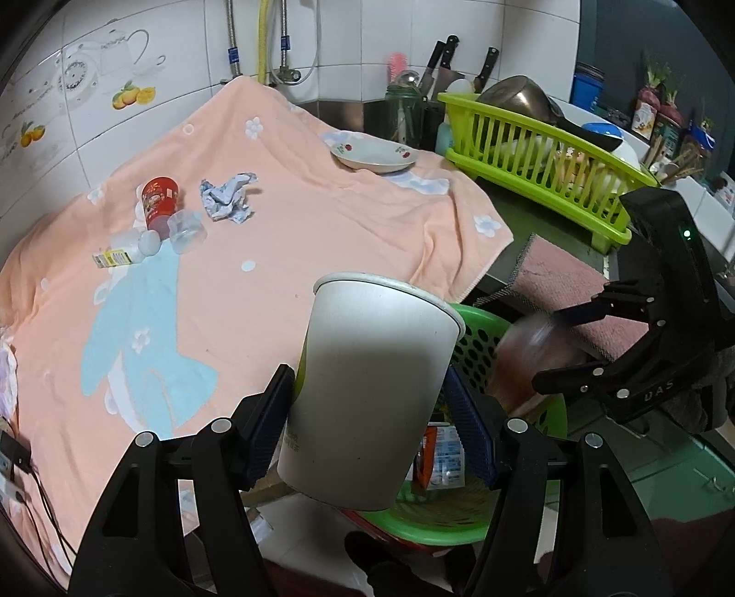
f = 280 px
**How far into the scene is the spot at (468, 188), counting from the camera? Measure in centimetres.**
44.3 cm.

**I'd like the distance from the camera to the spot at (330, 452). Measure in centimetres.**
8.7 cm.

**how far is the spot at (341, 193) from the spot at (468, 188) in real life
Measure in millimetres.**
218 mm.

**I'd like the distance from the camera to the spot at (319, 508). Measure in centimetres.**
72.5 cm.

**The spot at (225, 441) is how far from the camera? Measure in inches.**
2.6 in.

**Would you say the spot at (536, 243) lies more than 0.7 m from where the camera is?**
No.

